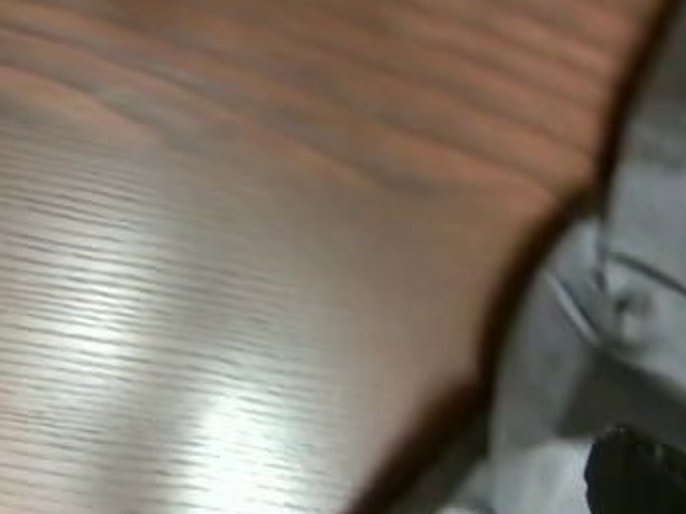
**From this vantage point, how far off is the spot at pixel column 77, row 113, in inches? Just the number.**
7.8

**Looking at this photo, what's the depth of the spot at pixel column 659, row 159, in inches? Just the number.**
9.2

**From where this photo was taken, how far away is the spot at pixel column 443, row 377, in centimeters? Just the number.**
26.1

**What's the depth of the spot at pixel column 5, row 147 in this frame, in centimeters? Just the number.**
19.7

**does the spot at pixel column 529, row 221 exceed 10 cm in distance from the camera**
yes

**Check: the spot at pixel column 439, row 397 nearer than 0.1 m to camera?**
no

